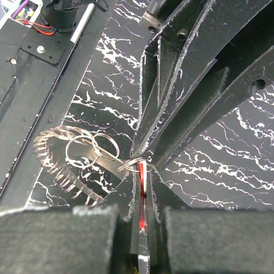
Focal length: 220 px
**Distance from camera to the spot at pixel x=72, y=15 minus distance to the spot at pixel x=220, y=10: what is it? Use a full sentence.**
The distance from the camera to the spot at pixel x=72, y=15 exceeds that to the spot at pixel x=220, y=10 by 33.2 centimetres.

**Distance from camera to the spot at pixel x=164, y=185 minus distance to the spot at pixel x=169, y=232: what is it? Use a full sentence.**
The distance from the camera to the spot at pixel x=164, y=185 exceeds that to the spot at pixel x=169, y=232 by 6.9 centimetres.

**Distance from camera to the spot at pixel x=187, y=200 minus distance to the spot at pixel x=217, y=52: what is it? Use a full sentence.**
The distance from the camera to the spot at pixel x=187, y=200 exceeds that to the spot at pixel x=217, y=52 by 38.2 centimetres.

**How far does the spot at pixel x=220, y=10 sit from the spot at pixel x=217, y=52? Use a full sentence.**
Between the spot at pixel x=217, y=52 and the spot at pixel x=220, y=10, the distance is 1.8 centimetres.

**the depth at the spot at pixel x=30, y=64? Use a full sentence.**
From the lens, the spot at pixel x=30, y=64 is about 42.4 centimetres away.

